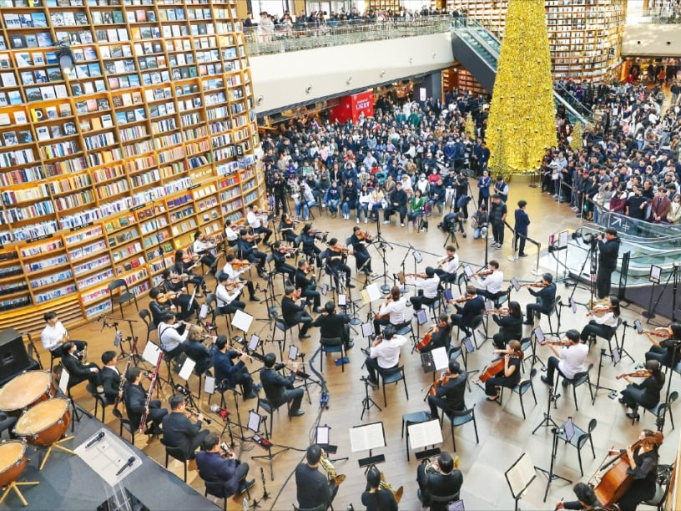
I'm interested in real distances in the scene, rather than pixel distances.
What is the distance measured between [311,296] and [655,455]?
6.28m

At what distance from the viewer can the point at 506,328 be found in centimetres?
768

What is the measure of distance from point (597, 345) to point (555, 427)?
300cm

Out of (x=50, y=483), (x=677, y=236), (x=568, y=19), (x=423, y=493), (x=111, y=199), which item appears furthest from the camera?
(x=568, y=19)

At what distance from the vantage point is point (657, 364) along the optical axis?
6.00m

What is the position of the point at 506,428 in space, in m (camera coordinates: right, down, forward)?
(2.08, 2.16, 6.87)

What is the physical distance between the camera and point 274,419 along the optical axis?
7734mm

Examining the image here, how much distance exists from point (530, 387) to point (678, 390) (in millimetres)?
2017

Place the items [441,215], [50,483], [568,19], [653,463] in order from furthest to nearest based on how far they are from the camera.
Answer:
[568,19]
[441,215]
[50,483]
[653,463]

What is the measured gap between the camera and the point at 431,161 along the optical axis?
15933 mm

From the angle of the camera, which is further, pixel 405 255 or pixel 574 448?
pixel 405 255

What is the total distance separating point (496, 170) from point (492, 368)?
10.2 metres

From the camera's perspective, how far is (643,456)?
193 inches

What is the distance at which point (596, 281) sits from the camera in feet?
31.8

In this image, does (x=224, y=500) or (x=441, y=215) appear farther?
(x=441, y=215)

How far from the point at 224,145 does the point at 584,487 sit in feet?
35.3

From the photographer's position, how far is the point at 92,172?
1075 cm

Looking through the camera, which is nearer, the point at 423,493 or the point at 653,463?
the point at 653,463

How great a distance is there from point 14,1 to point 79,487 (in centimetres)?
748

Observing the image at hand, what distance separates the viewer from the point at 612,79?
28.1m

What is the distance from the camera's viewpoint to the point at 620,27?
27.6m

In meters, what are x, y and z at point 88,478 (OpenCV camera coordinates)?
(-2.95, 2.62, 6.96)

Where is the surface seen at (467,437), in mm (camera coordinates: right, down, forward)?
(1576, 2253, 6841)
